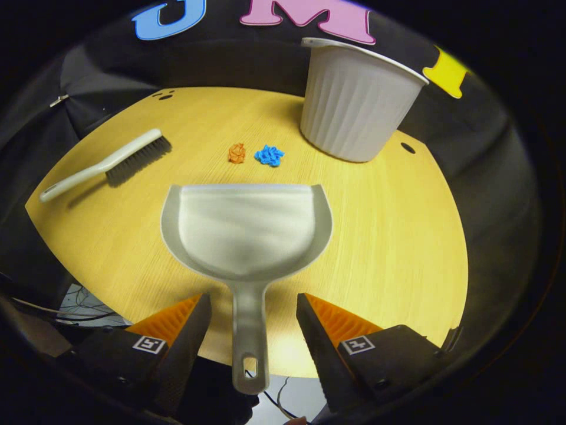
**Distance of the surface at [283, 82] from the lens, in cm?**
47.9

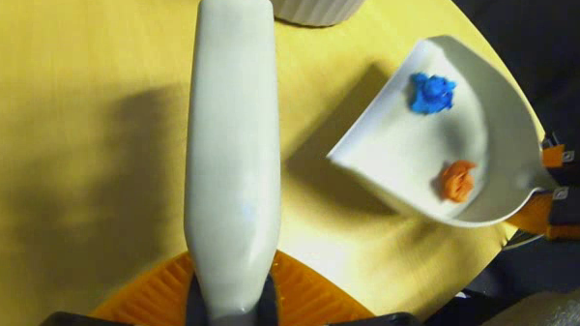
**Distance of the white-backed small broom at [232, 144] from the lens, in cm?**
10.0

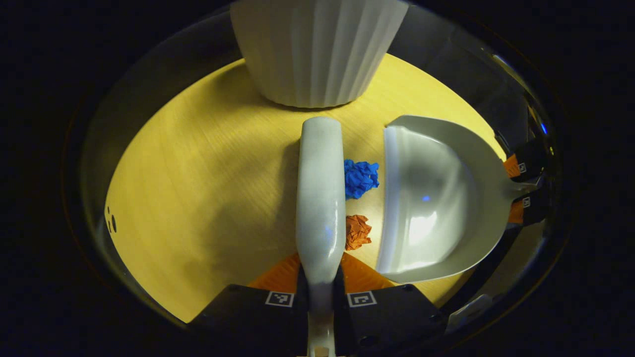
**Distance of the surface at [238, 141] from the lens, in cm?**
16.2

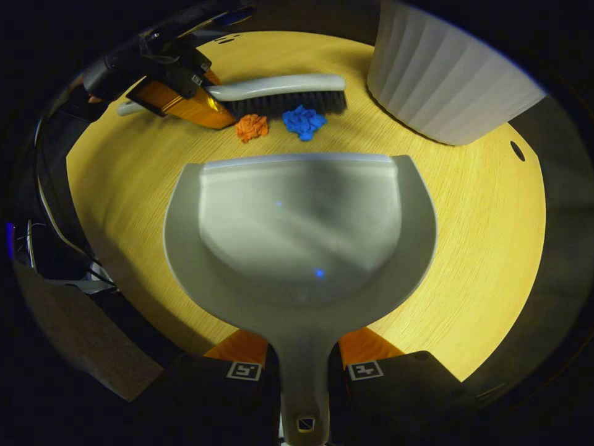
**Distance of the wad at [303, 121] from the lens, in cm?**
19.7

